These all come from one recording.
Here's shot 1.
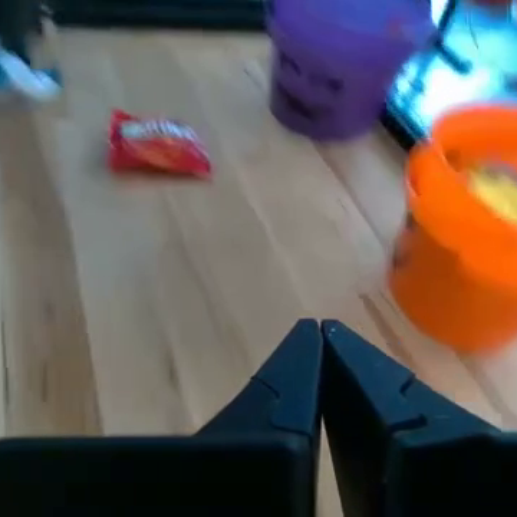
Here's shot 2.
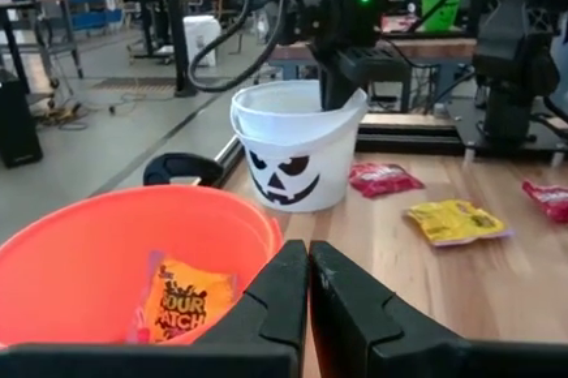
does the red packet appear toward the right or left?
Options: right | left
right
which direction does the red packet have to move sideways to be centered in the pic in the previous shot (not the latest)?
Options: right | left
right
